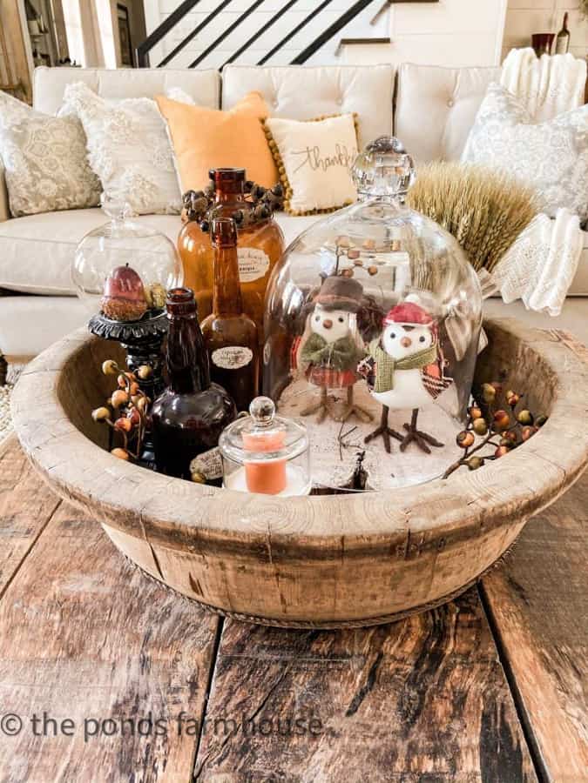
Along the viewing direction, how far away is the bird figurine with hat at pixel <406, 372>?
approx. 88.7 centimeters
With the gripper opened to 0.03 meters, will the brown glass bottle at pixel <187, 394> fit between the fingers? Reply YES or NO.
NO
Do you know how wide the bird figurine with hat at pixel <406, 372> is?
approx. 10.4 centimeters
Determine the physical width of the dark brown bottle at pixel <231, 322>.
approx. 6.0 centimeters
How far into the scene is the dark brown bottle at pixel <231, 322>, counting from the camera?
approx. 95.7 centimeters
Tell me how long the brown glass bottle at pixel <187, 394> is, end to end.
approx. 19.8 centimeters
